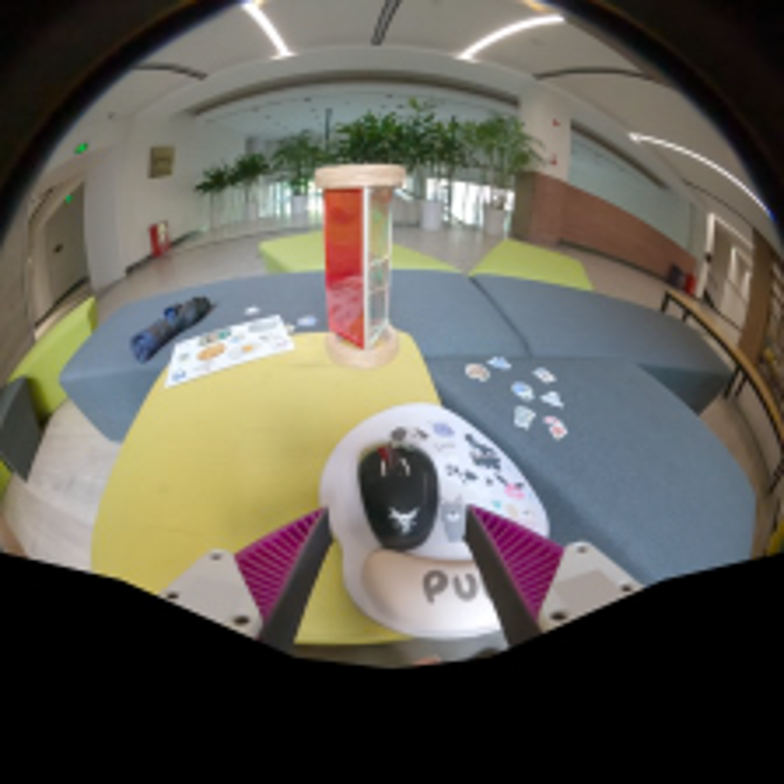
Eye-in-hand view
To grasp the mouse, what opening width is needed? [meters] Digits only.
Answer: 0.056
